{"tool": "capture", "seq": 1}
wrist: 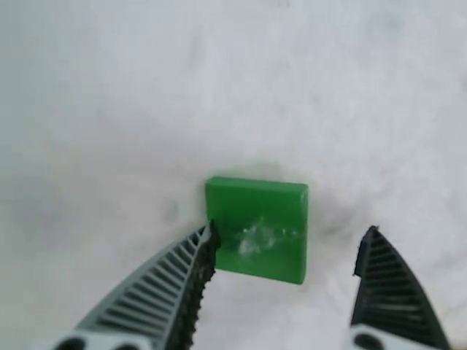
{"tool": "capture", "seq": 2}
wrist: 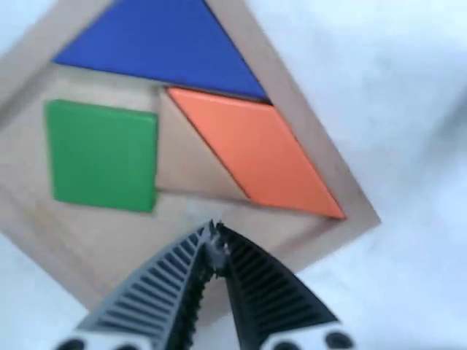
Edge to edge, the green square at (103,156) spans 0.037 m.
